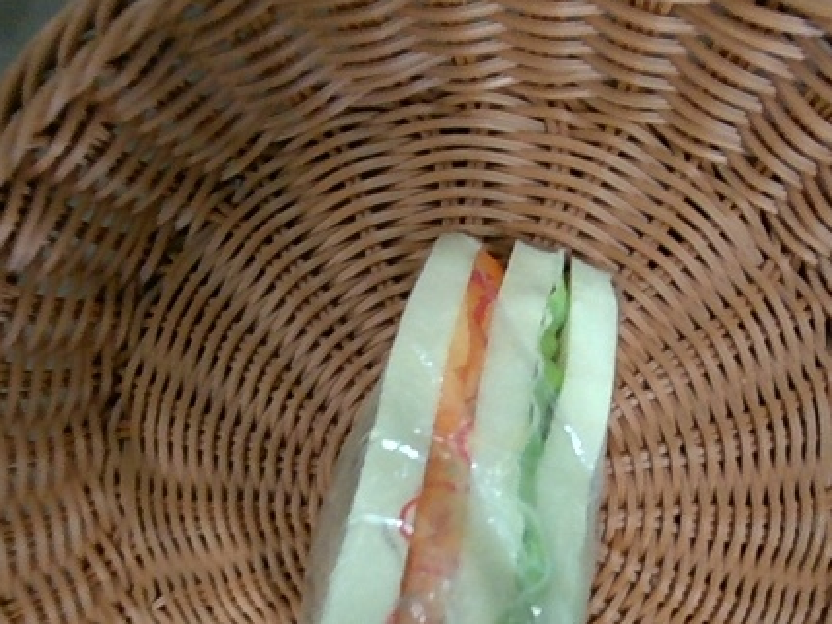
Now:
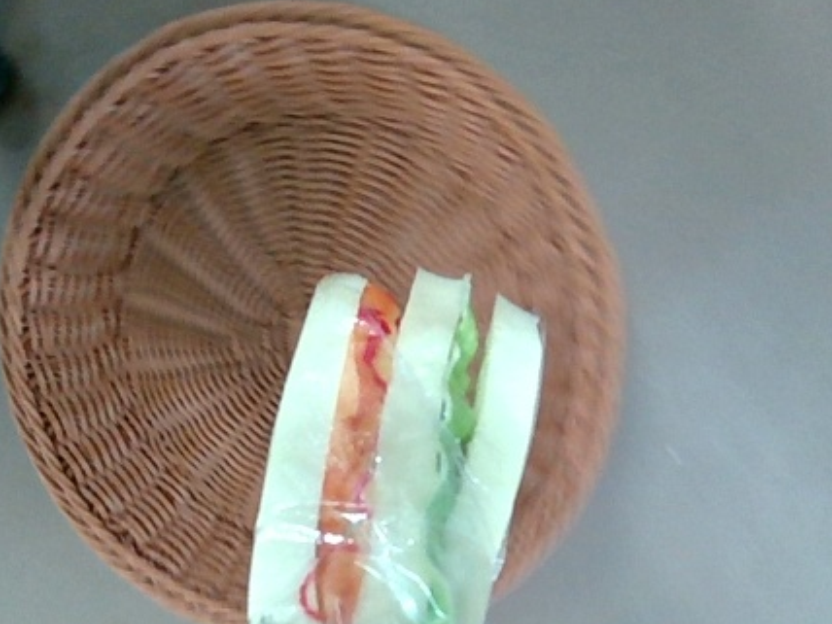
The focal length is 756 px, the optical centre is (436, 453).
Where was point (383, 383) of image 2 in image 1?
moved
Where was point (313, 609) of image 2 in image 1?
moved
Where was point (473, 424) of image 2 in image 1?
moved
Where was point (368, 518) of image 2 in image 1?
moved
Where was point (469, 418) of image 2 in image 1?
moved
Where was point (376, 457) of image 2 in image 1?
moved
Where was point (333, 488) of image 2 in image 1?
moved
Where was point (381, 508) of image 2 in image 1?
moved
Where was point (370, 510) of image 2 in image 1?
moved
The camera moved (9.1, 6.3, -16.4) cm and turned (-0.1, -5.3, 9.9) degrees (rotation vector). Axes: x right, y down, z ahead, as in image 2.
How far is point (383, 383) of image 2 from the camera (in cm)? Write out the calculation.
Same point in image 1: it moved, so can't triangulate
Estimated depth ≈ 13.6 cm
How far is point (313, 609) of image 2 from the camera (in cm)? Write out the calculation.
Same point in image 1: it moved, so can't triangulate
Estimated depth ≈ 11.9 cm
